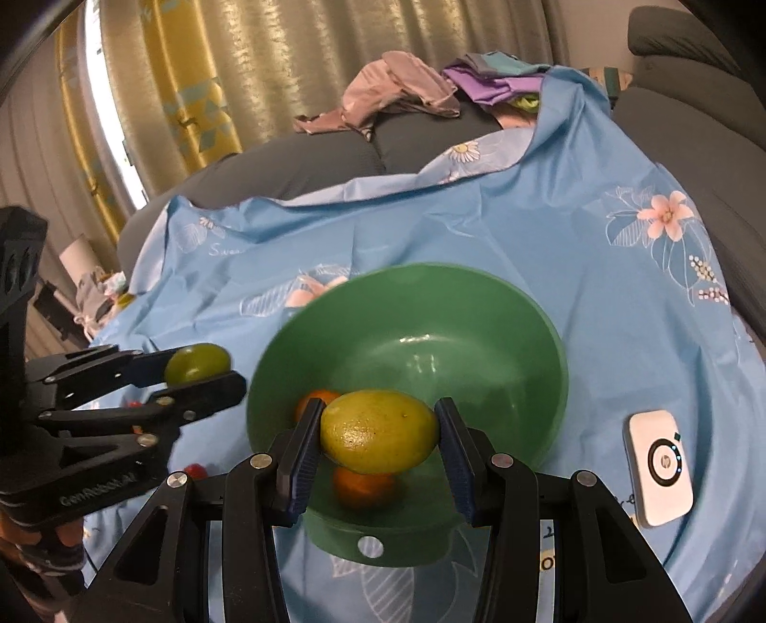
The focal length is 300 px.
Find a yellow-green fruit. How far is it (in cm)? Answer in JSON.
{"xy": [373, 431], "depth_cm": 9.5}
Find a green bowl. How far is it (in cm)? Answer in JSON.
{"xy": [432, 331], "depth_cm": 26.6}
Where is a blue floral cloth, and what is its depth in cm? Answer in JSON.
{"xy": [562, 208], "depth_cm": 43.9}
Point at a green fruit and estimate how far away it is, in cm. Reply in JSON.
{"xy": [195, 362], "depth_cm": 12.8}
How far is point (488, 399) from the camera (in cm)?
21.7
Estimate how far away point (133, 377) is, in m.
0.118
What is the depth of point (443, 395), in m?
0.234
